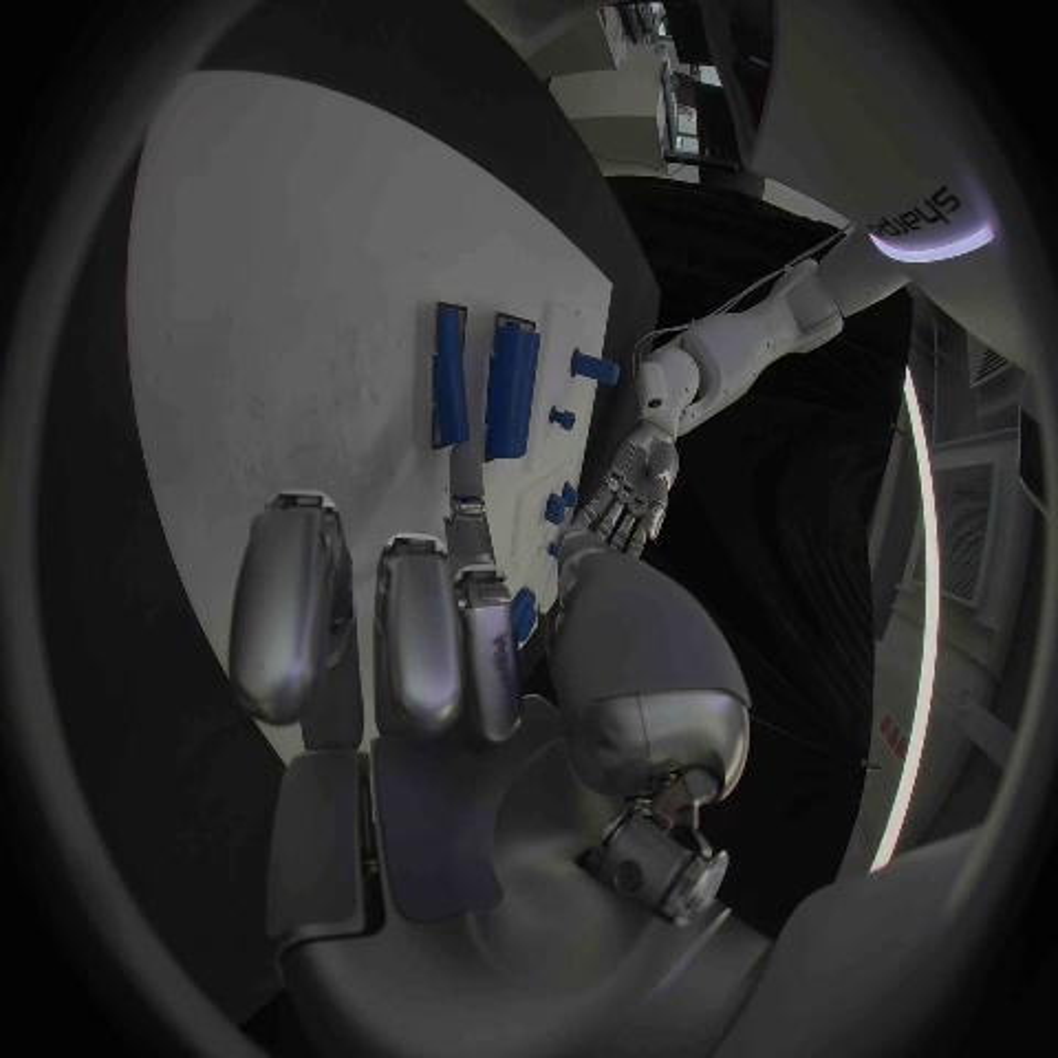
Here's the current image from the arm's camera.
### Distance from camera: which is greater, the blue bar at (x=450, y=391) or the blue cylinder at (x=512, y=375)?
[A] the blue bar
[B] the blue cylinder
B

